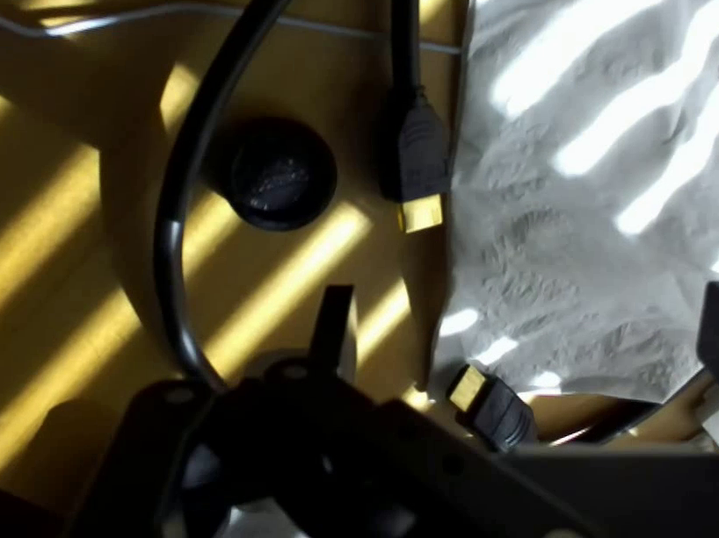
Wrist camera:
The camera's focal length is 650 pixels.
<question>If the white tissue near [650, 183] shifted slightly left in the frame, would the horizontal distance between the white tissue and the plug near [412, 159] shrink?</question>
<answer>yes</answer>
<question>If the camera were centred on the plug and should pan to centre the white tissue, which pan direction would be an error, right or left?</question>
<answer>left</answer>
